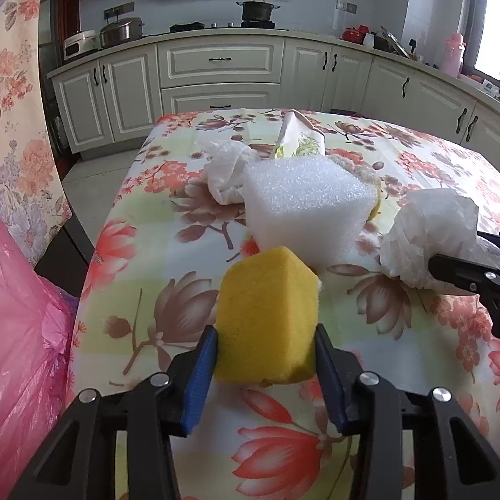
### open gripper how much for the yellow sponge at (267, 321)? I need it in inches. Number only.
2.0

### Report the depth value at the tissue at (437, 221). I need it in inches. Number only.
5.5

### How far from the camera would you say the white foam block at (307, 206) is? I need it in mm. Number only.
128

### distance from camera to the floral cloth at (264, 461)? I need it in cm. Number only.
10.5

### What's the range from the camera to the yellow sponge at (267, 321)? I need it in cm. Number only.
11.0

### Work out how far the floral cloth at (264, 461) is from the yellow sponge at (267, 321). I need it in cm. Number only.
7.9

